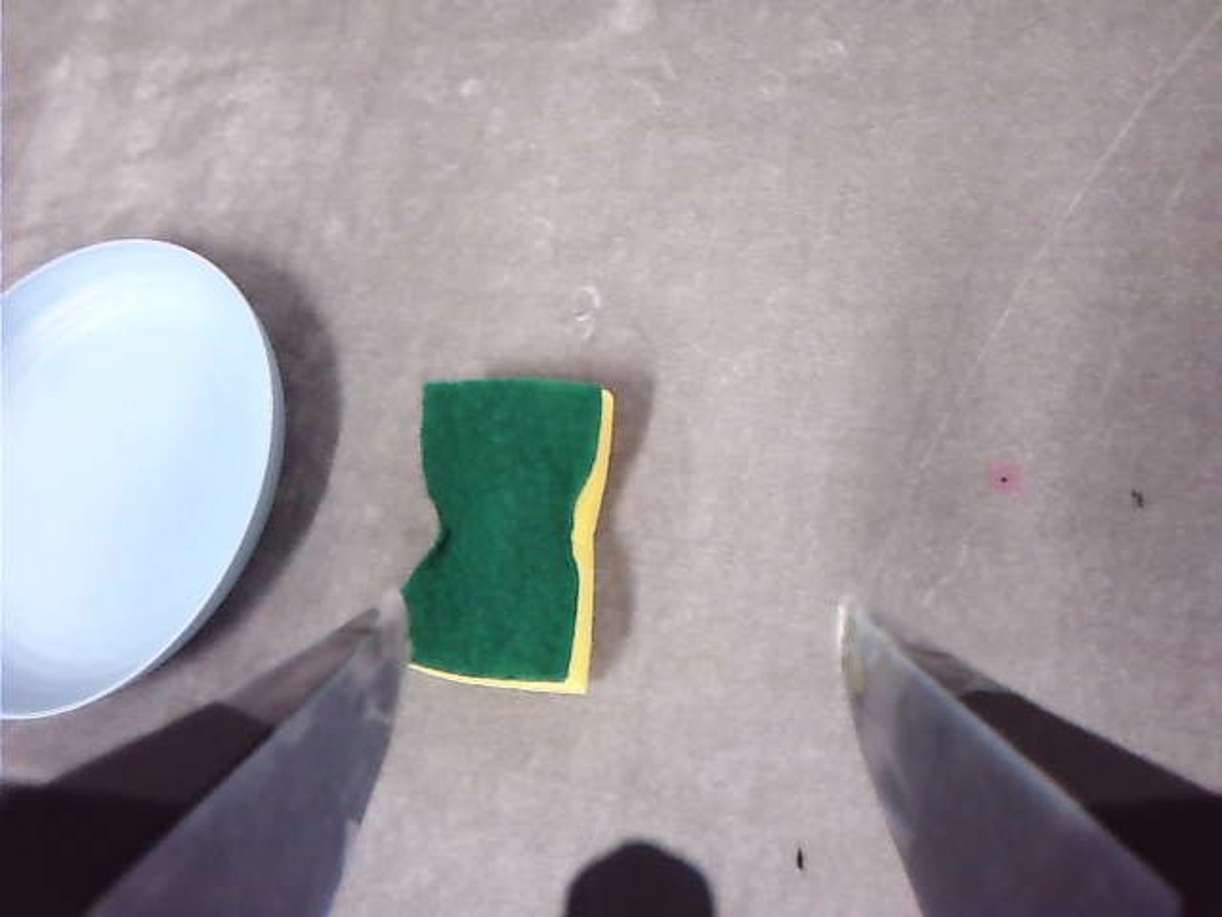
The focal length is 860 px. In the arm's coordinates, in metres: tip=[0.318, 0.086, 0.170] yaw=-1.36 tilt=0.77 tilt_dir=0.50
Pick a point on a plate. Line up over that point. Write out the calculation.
Plate: at (142, 381)
Going straight down, the gripper lands at: (752, 705)
Gap right in the image ≈ -0.259 m
Gap up in the image ≈ 0.138 m
Image right, in the arm's axes = (cos(yaw), sin(yaw)) = (cos(-1.36), sin(-1.36)) = (0.209, -0.978)
Image up, in the arm's axes = (-sin(yaw), cos(yaw)) = (0.978, 0.209)
Move = gap right × image right + gap up × image up = -0.259 × (0.209, -0.978) + 0.138 × (0.978, 0.209) = (0.081, 0.282) m
Target = tip + move = (0.318, 0.086) + (0.081, 0.282) = (0.399, 0.368) m
Distance to move = √(0.081² + 0.282²) = 0.293 m
Lined up before moving (within 0.02 m)? 0.293 ≥ 0.02, so no
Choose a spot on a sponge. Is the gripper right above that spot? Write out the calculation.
Sponge: at (499, 597)
Going straight down, the gripper lands at: (752, 705)
Gap right in the image ≈ -0.075 m
Gap up in the image ≈ 0.031 m
Image right, in the arm's axes = (cos(yaw), sin(yaw)) = (cos(-1.36), sin(-1.36)) = (0.209, -0.978)
Image up, in the arm's axes = (-sin(yaw), cos(yaw)) = (0.978, 0.209)
Move = gap right × image right + gap up × image up = -0.075 × (0.209, -0.978) + 0.031 × (0.978, 0.209) = (0.015, 0.080) m
Target = tip + move = (0.318, 0.086) + (0.015, 0.080) = (0.333, 0.166) m
Distance to move = √(0.015² + 0.080²) = 0.081 m
Lined up (within 0.02 m)? 0.081 ≥ 0.02, so no
